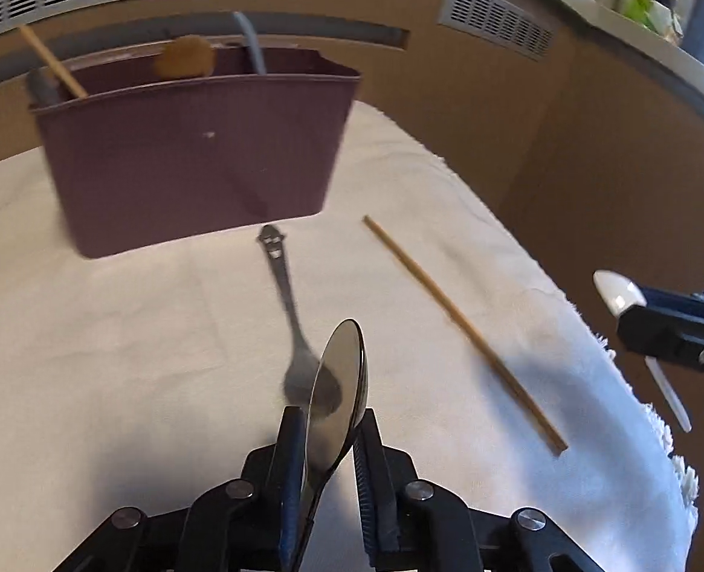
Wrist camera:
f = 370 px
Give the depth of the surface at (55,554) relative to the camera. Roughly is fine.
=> About 0.09 metres.
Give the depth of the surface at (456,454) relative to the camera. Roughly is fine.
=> About 0.17 metres.
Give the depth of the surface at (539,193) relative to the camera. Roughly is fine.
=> About 0.75 metres.
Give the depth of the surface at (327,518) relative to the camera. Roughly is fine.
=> About 0.14 metres.
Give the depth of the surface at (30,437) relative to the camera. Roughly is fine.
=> About 0.12 metres.
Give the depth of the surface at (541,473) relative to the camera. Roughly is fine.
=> About 0.17 metres.
